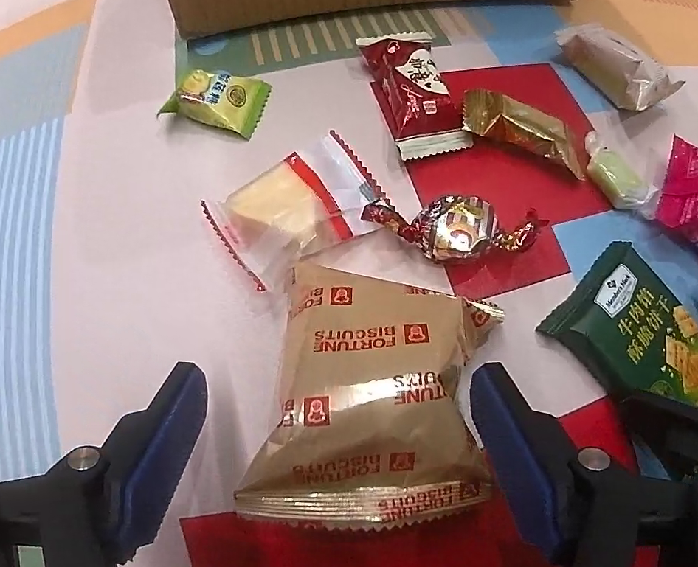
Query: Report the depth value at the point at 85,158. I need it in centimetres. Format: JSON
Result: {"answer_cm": 16.9}
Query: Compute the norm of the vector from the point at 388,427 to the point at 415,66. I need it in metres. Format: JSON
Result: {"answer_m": 0.134}
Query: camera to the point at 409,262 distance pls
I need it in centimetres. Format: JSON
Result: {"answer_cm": 15.3}
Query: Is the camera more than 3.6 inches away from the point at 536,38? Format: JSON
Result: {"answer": true}
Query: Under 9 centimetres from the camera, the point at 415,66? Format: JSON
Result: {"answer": false}
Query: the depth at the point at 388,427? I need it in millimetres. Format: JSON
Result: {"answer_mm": 97}
